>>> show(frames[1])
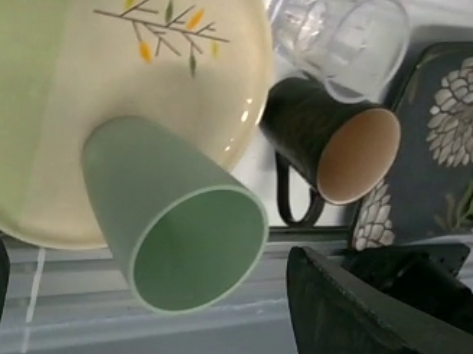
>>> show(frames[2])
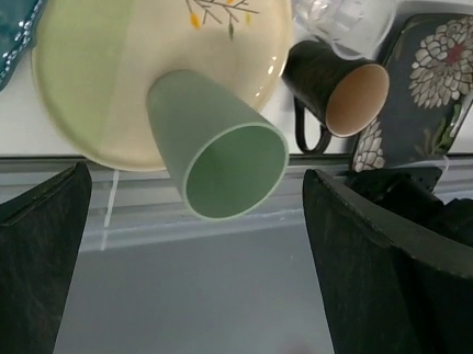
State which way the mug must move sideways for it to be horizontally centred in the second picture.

Left

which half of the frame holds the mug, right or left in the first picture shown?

Right

